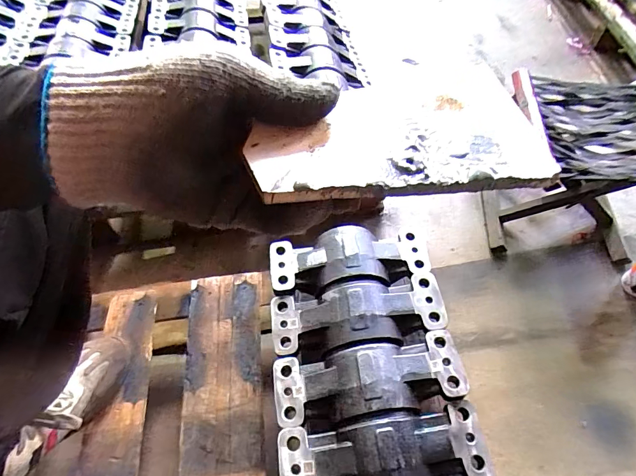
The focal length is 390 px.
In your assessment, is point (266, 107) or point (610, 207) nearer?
point (266, 107)

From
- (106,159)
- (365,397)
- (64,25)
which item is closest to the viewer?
(106,159)

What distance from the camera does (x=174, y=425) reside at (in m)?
0.66

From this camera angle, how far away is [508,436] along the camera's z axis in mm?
634

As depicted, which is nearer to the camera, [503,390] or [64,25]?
[503,390]

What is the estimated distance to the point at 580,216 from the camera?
33.84 inches

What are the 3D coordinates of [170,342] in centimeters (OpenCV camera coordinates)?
(-26.9, 19.1, 72.5)

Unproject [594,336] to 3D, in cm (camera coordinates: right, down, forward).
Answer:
(50.9, 18.2, 71.0)

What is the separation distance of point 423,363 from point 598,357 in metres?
0.43

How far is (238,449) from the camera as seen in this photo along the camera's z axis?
20.76 inches

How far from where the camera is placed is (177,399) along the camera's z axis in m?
0.67

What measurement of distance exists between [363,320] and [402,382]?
0.283ft

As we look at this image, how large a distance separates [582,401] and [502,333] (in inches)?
6.21

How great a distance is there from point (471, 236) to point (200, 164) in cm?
75.3

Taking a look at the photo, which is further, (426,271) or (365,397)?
(426,271)

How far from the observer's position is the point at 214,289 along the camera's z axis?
0.66 m

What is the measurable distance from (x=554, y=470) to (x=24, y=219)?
0.76 m

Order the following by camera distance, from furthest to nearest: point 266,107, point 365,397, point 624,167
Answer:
point 624,167 → point 365,397 → point 266,107

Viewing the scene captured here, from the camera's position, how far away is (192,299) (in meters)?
0.66

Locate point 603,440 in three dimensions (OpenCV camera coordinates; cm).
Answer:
(45.7, 32.5, 61.9)

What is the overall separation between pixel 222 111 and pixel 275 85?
0.03 meters

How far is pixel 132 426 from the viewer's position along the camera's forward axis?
21.60 inches

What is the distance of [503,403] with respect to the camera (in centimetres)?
66.0
